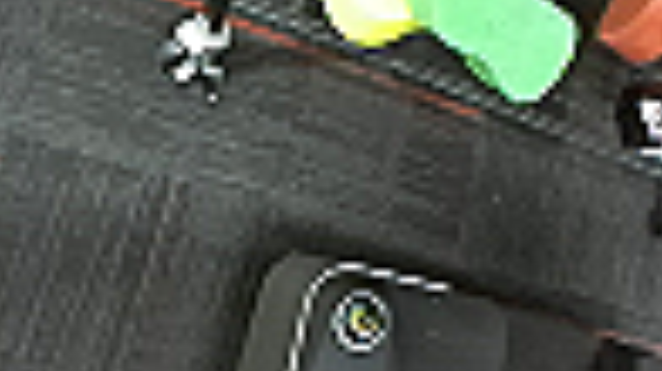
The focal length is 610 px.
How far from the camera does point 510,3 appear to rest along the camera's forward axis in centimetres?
62.9

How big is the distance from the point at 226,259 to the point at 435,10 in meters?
0.419

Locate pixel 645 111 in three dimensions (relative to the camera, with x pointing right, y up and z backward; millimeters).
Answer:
(404, 97, -746)

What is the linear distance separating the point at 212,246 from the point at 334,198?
0.184 meters

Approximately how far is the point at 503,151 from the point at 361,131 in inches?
9.95

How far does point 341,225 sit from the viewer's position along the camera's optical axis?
0.876m

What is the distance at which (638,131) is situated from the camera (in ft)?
2.537

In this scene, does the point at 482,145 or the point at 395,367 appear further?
the point at 482,145

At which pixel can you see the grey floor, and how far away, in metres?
(30, 286), 0.737 metres

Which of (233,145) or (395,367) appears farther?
(233,145)

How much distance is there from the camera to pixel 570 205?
40.00 inches

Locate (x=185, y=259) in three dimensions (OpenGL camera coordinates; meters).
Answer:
(-0.183, -0.096, -0.797)

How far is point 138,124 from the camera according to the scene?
2.680 ft

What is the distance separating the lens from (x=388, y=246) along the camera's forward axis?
89.3cm

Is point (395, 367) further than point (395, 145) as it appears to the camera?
No

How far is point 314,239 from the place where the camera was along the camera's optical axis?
0.859 meters

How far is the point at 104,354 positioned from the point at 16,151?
0.260 m

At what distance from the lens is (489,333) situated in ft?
2.030
